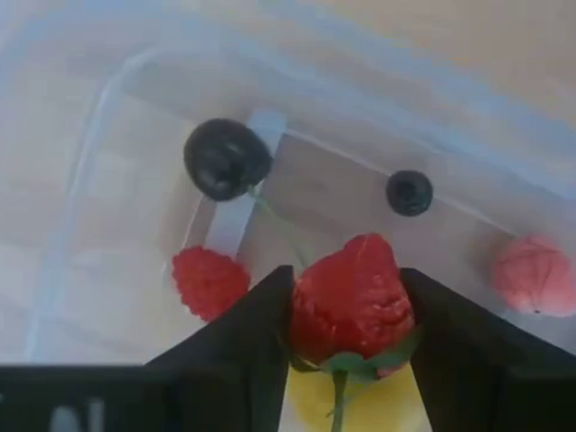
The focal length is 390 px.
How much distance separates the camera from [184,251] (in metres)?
0.144

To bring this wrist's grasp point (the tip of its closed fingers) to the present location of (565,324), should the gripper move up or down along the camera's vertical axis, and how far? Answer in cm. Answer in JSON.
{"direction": "down", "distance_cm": 2.7}

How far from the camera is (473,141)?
0.431 feet

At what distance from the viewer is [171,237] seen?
14.9 centimetres

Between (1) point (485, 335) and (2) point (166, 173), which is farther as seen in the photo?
(2) point (166, 173)

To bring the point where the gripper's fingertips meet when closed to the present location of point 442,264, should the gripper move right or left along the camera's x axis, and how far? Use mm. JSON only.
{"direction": "right", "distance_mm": 41}

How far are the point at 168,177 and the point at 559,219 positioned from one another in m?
0.145

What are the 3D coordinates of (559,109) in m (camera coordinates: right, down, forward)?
(0.094, -0.037, 0.126)

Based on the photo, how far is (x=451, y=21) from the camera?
12.0cm

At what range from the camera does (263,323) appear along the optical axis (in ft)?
0.229

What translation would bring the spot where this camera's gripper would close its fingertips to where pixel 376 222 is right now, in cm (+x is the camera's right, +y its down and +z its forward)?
(1.4, -1.6, 3.5)

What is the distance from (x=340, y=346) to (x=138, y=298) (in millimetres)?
105

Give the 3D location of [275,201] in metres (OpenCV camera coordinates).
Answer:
(-0.004, -0.005, 0.142)

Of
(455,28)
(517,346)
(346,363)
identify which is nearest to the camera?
(517,346)

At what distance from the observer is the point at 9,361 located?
170mm

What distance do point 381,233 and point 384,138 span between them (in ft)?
0.116

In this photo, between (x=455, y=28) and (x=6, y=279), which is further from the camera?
(x=6, y=279)

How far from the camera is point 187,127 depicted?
0.444 feet

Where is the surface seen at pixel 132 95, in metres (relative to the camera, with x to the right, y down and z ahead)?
(-0.051, -0.040, 0.133)

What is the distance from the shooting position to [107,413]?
0.037 m

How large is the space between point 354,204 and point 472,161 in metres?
0.044

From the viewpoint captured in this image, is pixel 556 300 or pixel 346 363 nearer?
pixel 346 363

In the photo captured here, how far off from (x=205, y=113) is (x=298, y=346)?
0.085m

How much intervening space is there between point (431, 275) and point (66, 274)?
0.465 ft

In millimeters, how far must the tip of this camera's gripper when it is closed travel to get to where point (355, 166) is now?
46

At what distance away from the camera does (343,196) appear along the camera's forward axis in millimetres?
140

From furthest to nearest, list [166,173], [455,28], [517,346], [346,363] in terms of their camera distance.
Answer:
1. [166,173]
2. [455,28]
3. [346,363]
4. [517,346]
